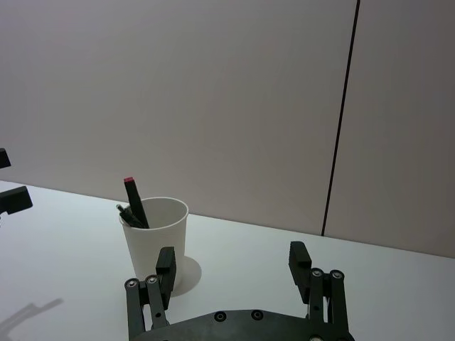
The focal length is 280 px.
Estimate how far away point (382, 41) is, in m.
0.390
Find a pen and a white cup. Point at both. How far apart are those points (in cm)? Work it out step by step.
Pen: at (135, 200), depth ≈ 37.5 cm
White cup: at (166, 213), depth ≈ 40.4 cm
Difference across the image ≈ 4.2 cm
Depth difference = 40.4 - 37.5 = 2.9 cm
Straight-line distance = √(difference across the image² + depth difference²) = √(4.2² + 2.9²) = 5.1 cm
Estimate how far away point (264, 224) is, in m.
0.549
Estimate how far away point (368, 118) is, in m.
0.430
